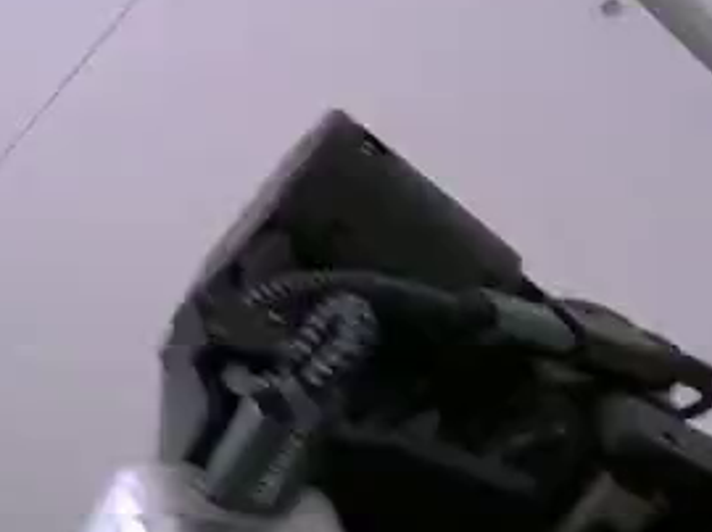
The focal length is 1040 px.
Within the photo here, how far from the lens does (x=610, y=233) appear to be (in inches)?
36.40

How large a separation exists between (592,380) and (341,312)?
0.322 feet

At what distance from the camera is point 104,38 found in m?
0.840

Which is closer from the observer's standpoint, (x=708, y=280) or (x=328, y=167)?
(x=328, y=167)

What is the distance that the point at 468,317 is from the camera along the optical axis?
22.2 centimetres

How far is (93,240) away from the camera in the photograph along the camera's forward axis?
866 mm

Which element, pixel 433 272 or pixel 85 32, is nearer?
pixel 433 272

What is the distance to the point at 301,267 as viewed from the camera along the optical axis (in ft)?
0.738

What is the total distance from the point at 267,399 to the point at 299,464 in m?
0.012

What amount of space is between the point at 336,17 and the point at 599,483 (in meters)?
0.736

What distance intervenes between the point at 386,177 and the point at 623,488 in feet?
0.302

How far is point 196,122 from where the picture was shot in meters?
0.861

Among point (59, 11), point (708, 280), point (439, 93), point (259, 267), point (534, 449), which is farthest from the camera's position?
point (708, 280)

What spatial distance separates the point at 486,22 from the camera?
882 millimetres

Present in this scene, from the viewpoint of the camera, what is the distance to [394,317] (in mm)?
219

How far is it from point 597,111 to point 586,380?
2.313 feet

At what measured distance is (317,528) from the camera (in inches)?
6.64

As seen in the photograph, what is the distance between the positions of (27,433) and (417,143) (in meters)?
0.423

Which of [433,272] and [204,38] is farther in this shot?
[204,38]

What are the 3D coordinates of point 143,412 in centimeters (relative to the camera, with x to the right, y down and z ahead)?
(-18.7, 12.9, 89.7)

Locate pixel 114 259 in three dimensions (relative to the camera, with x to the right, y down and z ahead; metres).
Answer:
(-0.207, -0.006, 0.871)

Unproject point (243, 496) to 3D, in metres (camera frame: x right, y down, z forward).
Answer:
(-0.018, 0.036, 0.161)

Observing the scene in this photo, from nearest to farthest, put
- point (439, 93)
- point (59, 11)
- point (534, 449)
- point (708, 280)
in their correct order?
point (534, 449) < point (59, 11) < point (439, 93) < point (708, 280)
